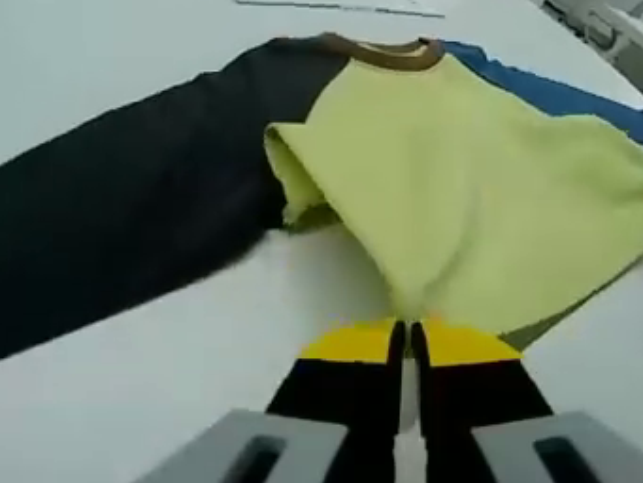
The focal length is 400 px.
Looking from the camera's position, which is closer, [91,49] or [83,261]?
[83,261]

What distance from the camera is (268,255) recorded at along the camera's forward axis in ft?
0.664

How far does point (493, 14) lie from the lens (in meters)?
0.541

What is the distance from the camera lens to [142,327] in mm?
165

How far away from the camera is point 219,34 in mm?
305

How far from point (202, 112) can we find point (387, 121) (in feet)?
0.430

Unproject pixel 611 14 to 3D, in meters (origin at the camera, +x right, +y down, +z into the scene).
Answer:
(1.593, -1.212, 1.496)

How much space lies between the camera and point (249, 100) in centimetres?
25.9

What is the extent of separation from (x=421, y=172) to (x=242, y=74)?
150 millimetres

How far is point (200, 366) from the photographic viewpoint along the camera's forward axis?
16.3 cm

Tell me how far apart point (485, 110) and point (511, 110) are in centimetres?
3.4

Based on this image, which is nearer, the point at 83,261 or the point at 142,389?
the point at 142,389

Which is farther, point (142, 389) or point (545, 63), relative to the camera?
point (545, 63)

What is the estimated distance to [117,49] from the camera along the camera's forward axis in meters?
0.264

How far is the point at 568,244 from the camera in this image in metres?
0.241

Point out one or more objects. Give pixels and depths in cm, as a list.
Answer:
- shirt (478, 182): 25.3 cm

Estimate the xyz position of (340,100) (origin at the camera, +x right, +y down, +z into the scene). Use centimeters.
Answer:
(1.2, -10.3, 28.1)

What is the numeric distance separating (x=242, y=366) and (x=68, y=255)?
0.327 ft
